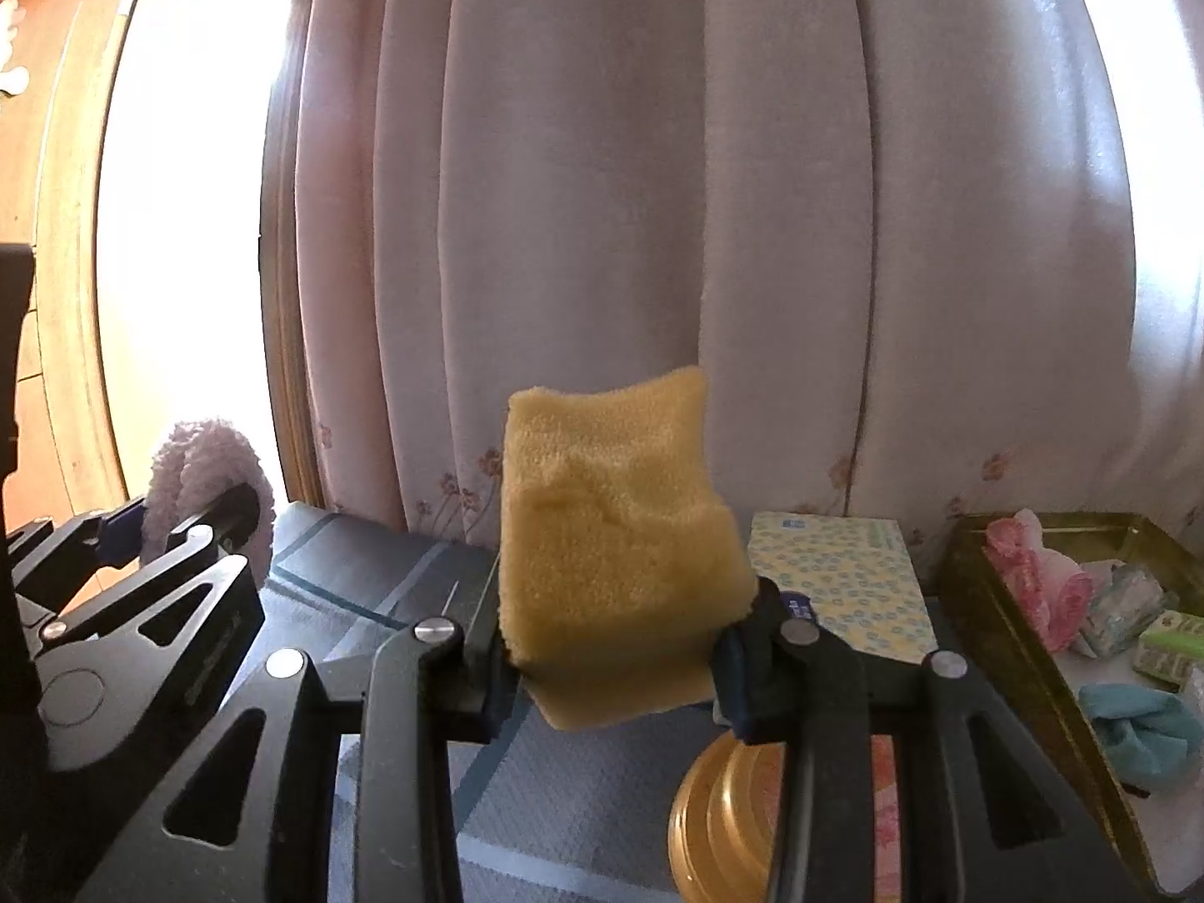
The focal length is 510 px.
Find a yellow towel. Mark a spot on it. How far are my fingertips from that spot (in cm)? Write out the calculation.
Where the fingertips would meet: pixel (617, 542), depth: about 12.9 cm
Yellow towel: pixel (622, 558), depth: about 7.7 cm
Forward = object depth - fingertip depth = 7.7 - 12.9 = -5.2 cm
Right of the fingertips: about 0.0 cm
Down from the fingertips: about -1.2 cm
Total distance = sqrt(forward^2 + right^2 + down^2) = sqrt((-5.2)^2 + 0.0^2 + (-1.2)^2) = 5.3 cm
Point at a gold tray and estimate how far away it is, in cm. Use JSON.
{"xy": [983, 615], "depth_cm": 20.3}
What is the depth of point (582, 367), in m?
0.276
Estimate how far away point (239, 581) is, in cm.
9.5
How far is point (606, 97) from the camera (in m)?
0.228
